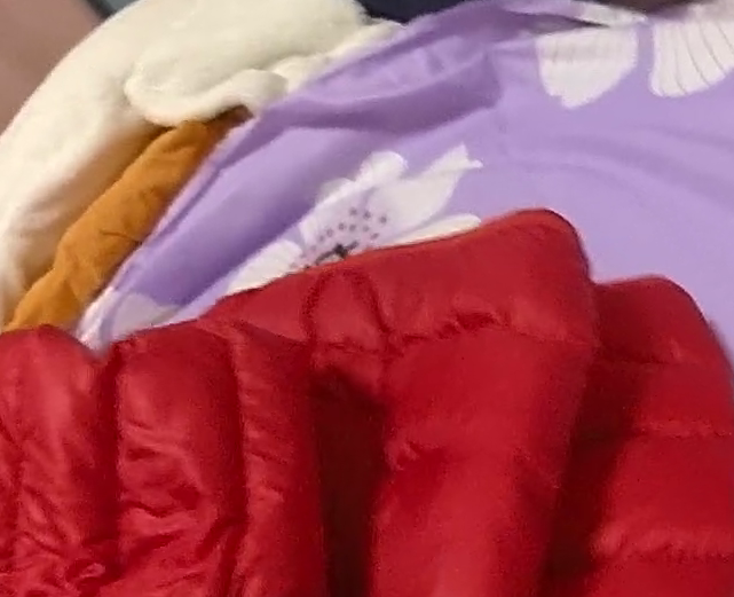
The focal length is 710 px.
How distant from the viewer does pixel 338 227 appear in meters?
0.486

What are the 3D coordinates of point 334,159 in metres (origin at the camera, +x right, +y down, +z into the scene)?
(-0.025, -0.103, 0.520)

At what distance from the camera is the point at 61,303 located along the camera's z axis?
0.603m

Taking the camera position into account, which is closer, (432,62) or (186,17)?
(432,62)

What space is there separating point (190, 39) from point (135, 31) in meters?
0.073

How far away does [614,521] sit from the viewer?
0.441 ft

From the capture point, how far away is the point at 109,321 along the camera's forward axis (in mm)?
596

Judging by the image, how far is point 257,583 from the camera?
4.38 inches

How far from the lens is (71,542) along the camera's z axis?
0.122 m

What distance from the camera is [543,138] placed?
389mm

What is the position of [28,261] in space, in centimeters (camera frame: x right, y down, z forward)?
(-32.0, -5.2, 62.0)

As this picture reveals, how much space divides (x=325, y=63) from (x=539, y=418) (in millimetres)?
447

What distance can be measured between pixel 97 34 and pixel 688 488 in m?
0.683

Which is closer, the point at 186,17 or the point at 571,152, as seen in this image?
the point at 571,152

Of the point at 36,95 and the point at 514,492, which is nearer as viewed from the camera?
the point at 514,492

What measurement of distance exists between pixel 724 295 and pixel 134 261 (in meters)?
0.486

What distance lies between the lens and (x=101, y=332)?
0.601 meters

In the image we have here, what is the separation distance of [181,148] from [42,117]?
0.599 feet

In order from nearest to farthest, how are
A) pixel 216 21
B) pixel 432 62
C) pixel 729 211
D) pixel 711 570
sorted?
pixel 711 570, pixel 729 211, pixel 432 62, pixel 216 21

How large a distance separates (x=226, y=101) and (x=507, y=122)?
226 millimetres

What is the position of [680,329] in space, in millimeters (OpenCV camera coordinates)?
(82, 6, 175)

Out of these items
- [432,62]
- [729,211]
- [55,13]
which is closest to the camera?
[729,211]

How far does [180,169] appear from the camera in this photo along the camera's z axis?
558 mm
